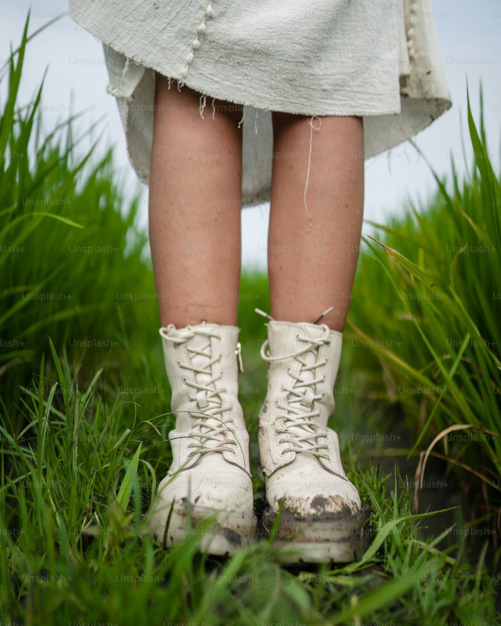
How far is point (x=33, y=299) from where the picture was taken, in cm? Approximately 115 cm.
Please report the distance between the lens and the boot toe cap at (x=311, y=491). (in cm) Approximately 85 cm.
Please report the distance between the lens and the loose thread at (x=309, y=164). (in cm) Approximately 94 cm.
